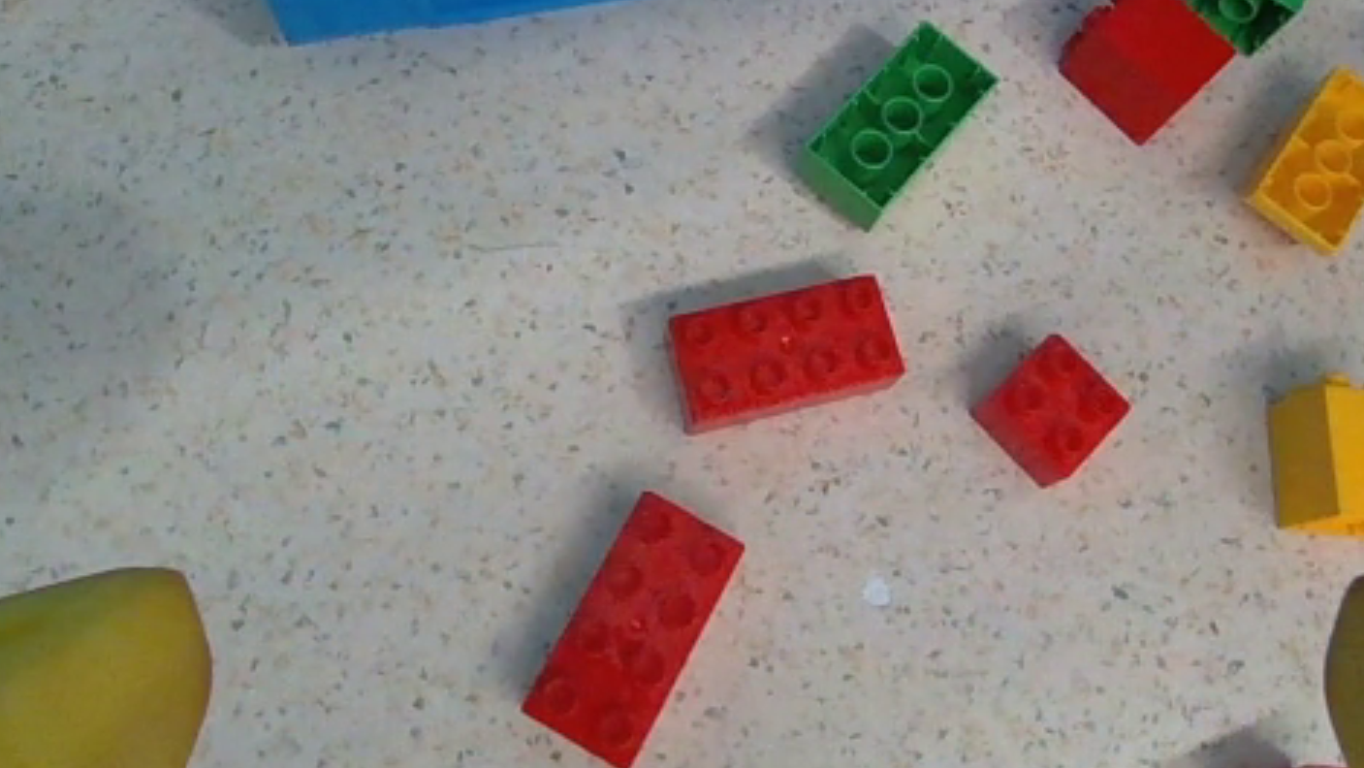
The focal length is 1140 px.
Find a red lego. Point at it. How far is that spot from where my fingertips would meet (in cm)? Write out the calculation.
Where the fingertips would meet: pixel (759, 635), depth: about 9.3 cm
Red lego: pixel (606, 685), depth: about 28.8 cm
Ahead = object depth - fingertip depth = 28.8 - 9.3 = 19.5 cm
Right of the fingertips: about -3.6 cm
Down from the fingertips: about 8.4 cm
Total distance = sqrt(ahead^2 + right^2 + down^2) = sqrt(19.5^2 + (-3.6)^2 + 8.4^2) = 21.5 cm
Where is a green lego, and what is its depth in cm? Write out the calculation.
Pixel: (891, 132)
Opposite edges: (826, 200), (959, 49)
Apparent span = sqrt((959 - 826)^2 + (200 - 49)^2) = 201 px
Real span: about 6.7 cm
Distance from the camera = focal length * real span / apparent span = 1140 * 6.7 / 201 = 38.0 cm
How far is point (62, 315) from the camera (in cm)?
32.1
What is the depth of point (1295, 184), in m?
0.364
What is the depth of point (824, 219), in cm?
36.2
